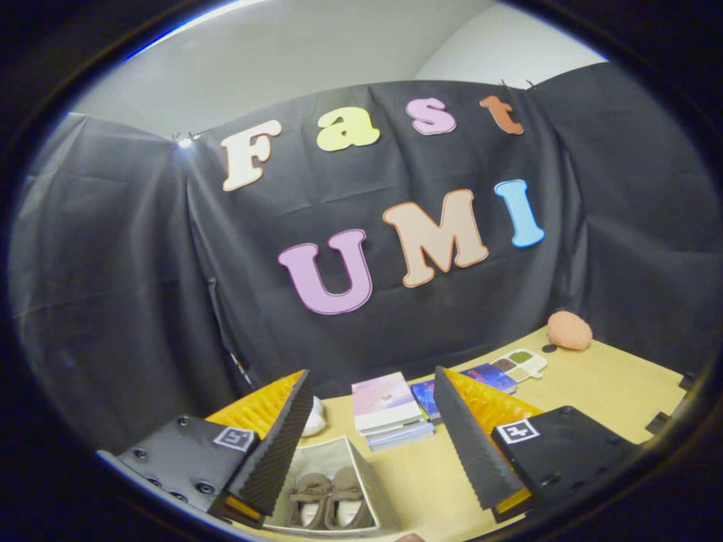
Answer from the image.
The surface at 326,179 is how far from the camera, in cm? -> The camera is 82.1 centimeters from the surface at 326,179.
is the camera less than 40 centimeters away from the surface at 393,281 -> no
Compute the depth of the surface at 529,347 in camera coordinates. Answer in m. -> The surface at 529,347 sits about 0.677 meters away.
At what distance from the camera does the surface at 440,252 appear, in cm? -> 83.8 centimeters or so.
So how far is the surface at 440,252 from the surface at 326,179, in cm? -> That's roughly 50.4 centimeters.
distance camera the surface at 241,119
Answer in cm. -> Roughly 79.4 centimeters from the viewpoint.
